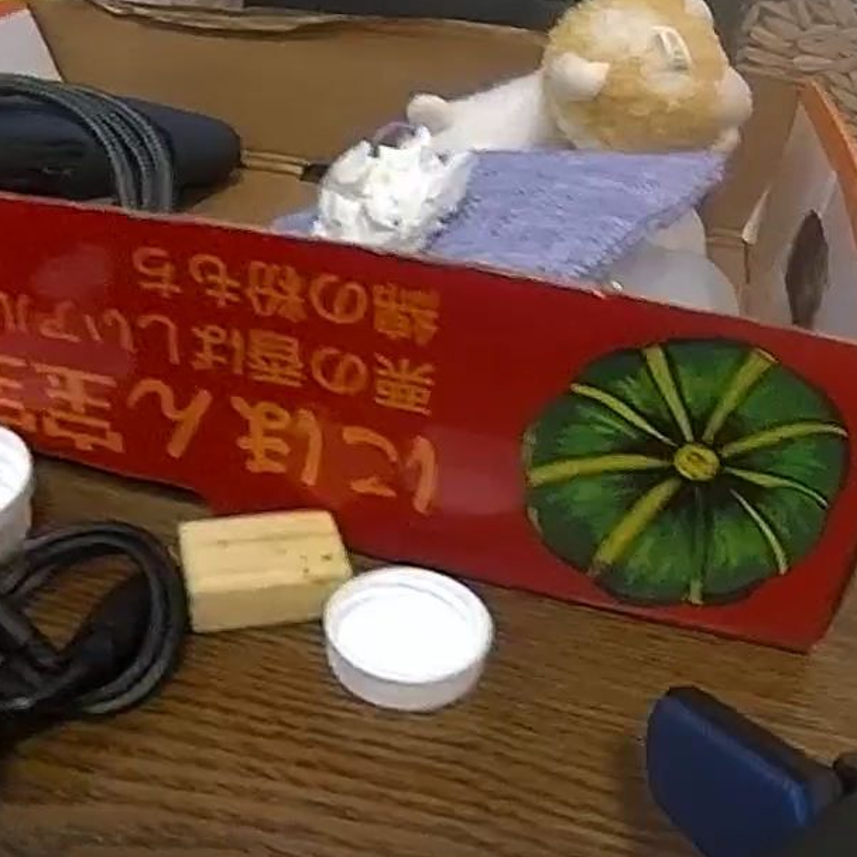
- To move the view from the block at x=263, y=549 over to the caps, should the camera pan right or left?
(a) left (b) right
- b
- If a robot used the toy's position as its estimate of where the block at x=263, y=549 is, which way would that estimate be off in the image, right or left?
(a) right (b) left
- a
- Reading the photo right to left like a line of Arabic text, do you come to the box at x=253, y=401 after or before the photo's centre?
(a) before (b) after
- b
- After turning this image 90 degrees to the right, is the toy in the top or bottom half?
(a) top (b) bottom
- b
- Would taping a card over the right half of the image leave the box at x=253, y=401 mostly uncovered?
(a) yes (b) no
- a
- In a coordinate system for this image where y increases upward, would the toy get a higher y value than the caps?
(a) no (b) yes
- b
